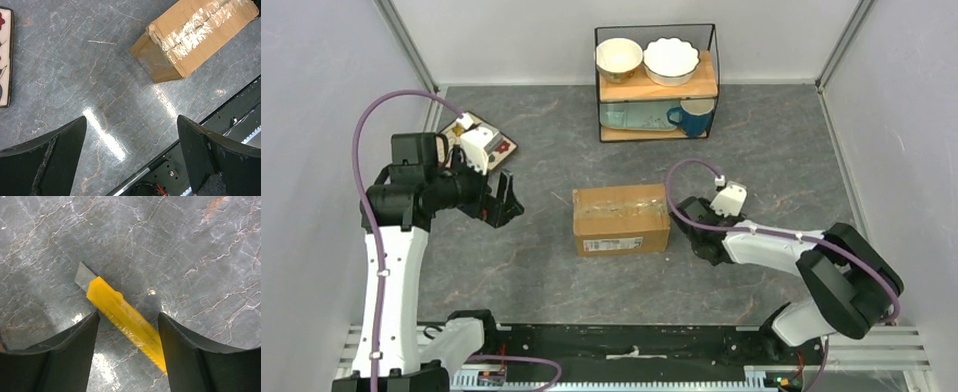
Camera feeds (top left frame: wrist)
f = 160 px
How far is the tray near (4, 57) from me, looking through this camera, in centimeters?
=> 34 centimeters
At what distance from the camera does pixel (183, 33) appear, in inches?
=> 11 inches
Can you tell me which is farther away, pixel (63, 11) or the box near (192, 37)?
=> Pixel (63, 11)
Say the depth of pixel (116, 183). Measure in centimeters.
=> 40 centimeters
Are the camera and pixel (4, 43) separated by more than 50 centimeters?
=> Nope
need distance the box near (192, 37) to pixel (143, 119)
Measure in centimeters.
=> 22 centimeters
